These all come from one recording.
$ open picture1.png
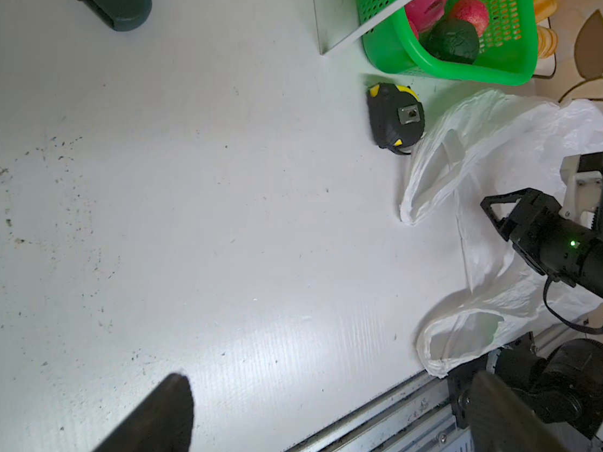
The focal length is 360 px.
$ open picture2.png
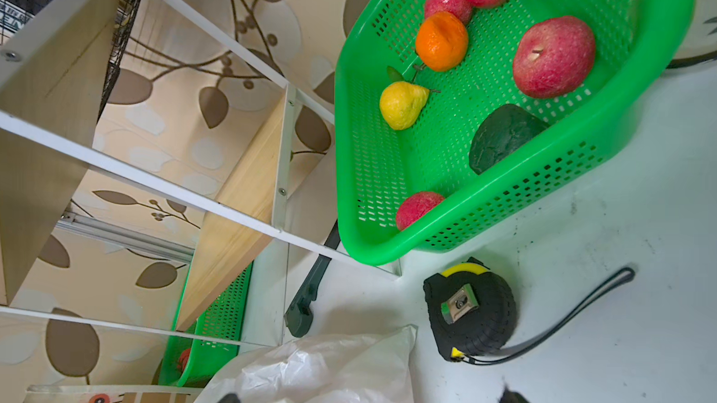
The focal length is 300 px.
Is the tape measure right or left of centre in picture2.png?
right
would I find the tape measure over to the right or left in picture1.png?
right
